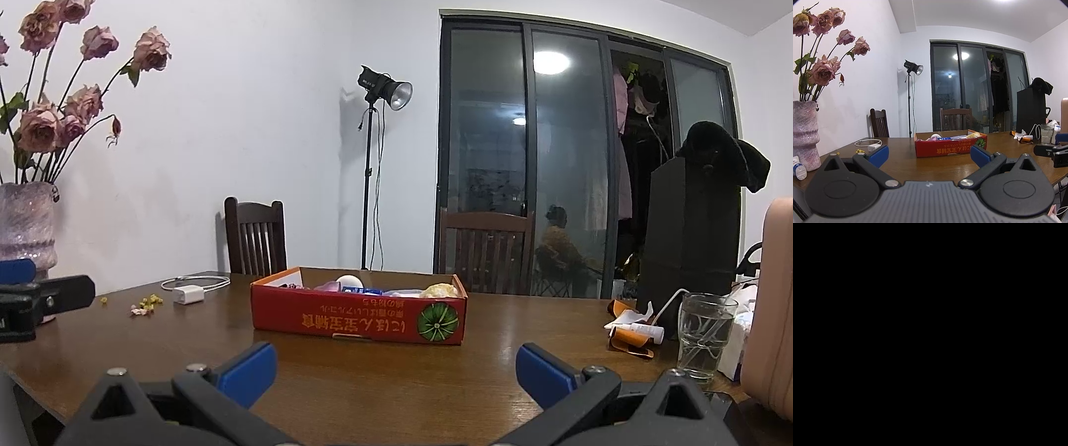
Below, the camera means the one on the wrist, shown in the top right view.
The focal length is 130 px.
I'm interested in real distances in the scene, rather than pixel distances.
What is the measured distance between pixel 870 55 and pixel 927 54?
145.7cm

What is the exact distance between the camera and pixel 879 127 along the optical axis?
1.169 meters

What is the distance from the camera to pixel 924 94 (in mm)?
2254

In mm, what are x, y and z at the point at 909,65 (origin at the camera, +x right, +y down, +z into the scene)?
(-335, -818, 1971)

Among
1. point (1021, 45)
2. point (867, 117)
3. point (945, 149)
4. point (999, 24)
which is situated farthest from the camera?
point (1021, 45)

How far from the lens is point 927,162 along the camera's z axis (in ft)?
1.482

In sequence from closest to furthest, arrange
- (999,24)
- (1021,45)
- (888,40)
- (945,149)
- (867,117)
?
(945,149) < (867,117) < (888,40) < (999,24) < (1021,45)

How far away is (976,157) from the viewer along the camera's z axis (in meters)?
0.122

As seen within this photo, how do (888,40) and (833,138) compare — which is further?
(888,40)

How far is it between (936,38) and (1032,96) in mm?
2238

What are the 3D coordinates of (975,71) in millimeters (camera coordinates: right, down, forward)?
(928, -893, 2395)

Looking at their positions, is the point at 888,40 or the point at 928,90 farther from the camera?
the point at 928,90

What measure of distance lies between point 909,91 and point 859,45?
1814 millimetres

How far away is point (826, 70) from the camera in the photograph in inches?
8.90

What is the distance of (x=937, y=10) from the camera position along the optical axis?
178.4 cm

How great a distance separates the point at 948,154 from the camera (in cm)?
52.5

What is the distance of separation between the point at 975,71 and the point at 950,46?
72.9 cm

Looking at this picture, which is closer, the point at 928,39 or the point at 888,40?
the point at 888,40

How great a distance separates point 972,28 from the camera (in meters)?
2.241

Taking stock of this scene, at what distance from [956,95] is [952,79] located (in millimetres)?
327

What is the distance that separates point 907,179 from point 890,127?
1467 mm

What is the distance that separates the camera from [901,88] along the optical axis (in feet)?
7.291

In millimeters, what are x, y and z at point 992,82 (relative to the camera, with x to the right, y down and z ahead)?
(1367, -721, 2522)
